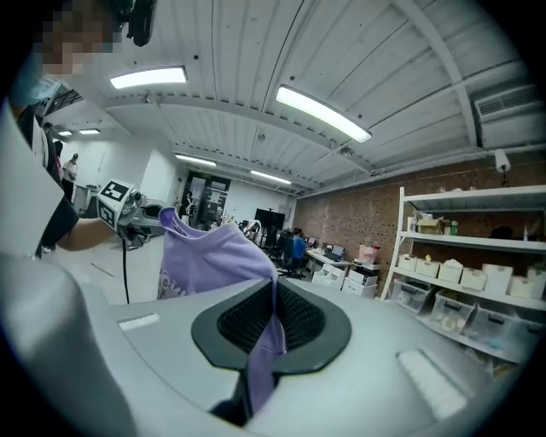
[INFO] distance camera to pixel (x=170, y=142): 280 centimeters
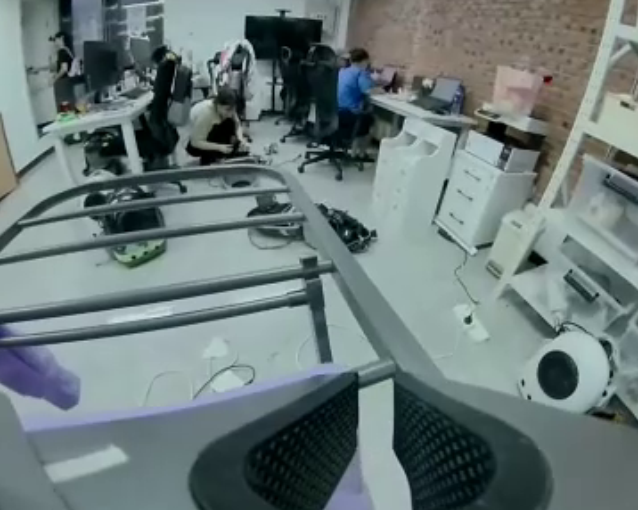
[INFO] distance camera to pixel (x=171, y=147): 197 centimeters
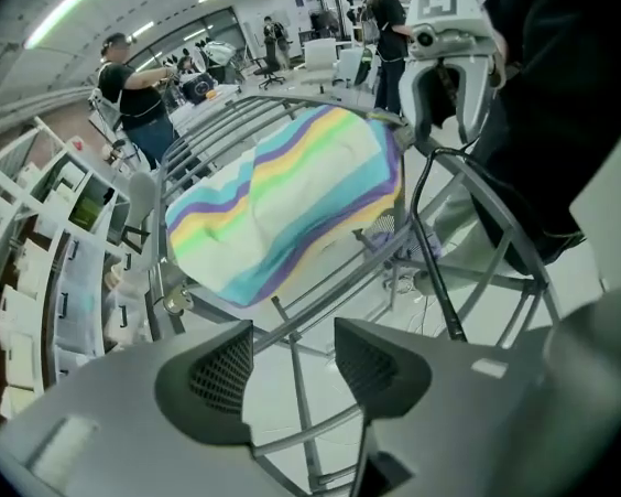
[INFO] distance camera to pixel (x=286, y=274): 23 centimeters
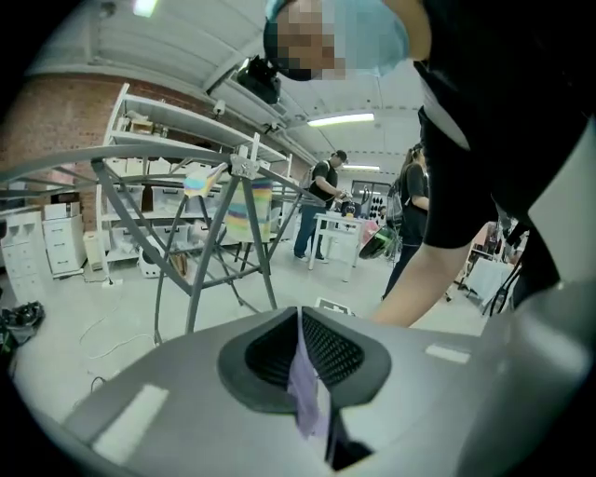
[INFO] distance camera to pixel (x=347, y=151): 387 centimeters
